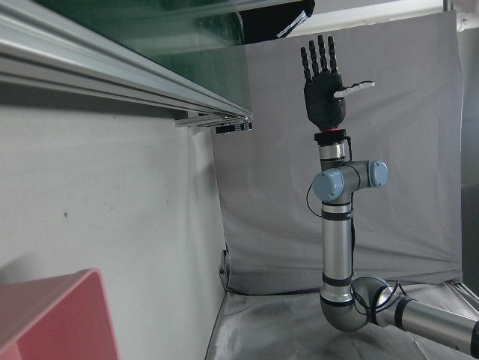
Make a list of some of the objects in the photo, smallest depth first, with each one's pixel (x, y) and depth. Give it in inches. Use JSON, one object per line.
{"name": "pink plastic bin", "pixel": [66, 317], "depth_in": 13.2}
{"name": "gray cloth curtain", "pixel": [409, 229], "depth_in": 53.2}

